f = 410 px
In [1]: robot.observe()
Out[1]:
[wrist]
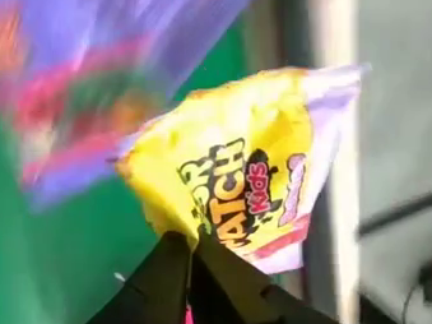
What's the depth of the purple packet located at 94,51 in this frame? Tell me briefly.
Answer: Roughly 164 mm from the viewpoint.
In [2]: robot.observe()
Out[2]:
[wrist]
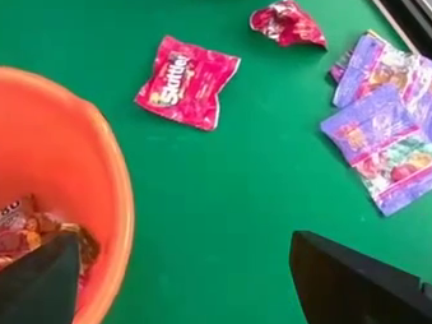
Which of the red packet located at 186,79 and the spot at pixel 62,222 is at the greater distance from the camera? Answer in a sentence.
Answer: The red packet located at 186,79 is further.
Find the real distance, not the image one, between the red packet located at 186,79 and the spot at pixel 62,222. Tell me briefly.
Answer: 164 mm or so.
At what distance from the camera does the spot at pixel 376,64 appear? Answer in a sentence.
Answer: The camera is 404 mm from the spot at pixel 376,64.
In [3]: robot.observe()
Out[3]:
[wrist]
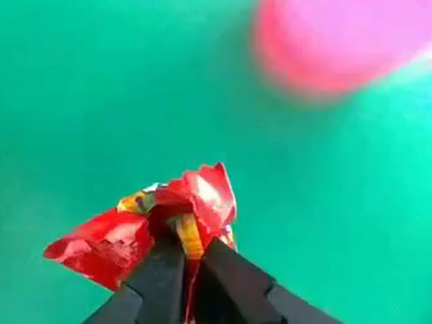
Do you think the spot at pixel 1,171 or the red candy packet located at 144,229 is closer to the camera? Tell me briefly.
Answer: The red candy packet located at 144,229, it seems.
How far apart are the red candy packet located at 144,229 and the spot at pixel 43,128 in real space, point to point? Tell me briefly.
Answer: About 227 mm apart.
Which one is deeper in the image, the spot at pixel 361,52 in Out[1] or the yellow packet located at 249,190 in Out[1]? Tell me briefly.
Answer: Probably the spot at pixel 361,52 in Out[1].
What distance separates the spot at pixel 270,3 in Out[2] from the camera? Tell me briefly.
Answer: Roughly 435 mm from the viewpoint.
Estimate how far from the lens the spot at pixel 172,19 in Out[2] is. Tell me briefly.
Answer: 410 mm, roughly.
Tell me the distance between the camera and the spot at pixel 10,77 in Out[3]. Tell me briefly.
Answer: 304 mm or so.
